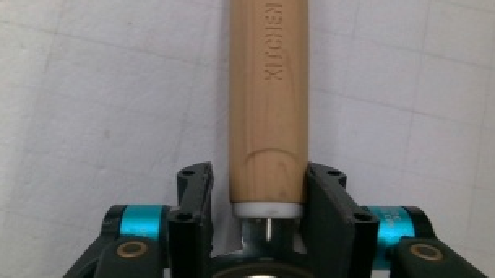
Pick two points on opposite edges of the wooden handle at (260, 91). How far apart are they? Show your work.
Physical span ≈ 1.9 cm
Edge pixels: (231, 91), (307, 91)
Span in the image = 307 - 231 = 76 px
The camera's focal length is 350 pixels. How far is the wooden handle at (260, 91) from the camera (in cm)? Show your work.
Distance from the camera = focal length · physical span / span in the image = 350 · 1.9 / 76 = 8.8 cm
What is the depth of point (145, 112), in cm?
11.0
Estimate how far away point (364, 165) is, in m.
0.109
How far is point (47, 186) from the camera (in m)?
0.106
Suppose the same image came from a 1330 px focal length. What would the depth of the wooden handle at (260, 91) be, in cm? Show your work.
Distance from the camera = focal length · physical span / span in the image = 1330 · 1.9 / 76 = 33.2 cm
